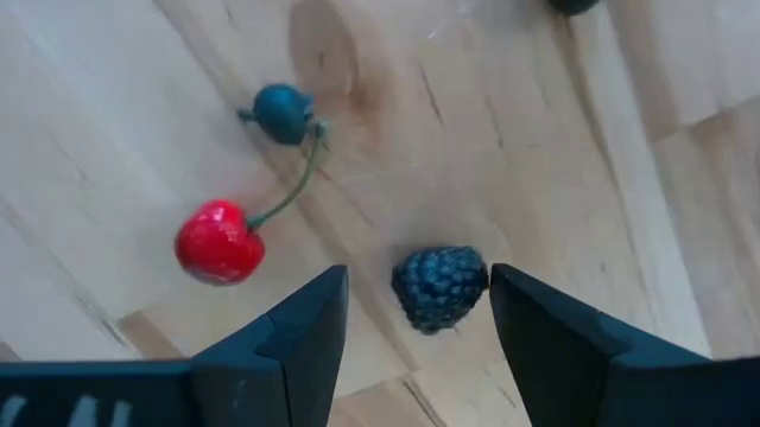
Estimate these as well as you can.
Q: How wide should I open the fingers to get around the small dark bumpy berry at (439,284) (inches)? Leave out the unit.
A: 1
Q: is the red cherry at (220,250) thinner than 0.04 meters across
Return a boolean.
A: true
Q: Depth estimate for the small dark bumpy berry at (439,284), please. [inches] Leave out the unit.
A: 4
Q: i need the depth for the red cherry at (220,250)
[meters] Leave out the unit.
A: 0.10
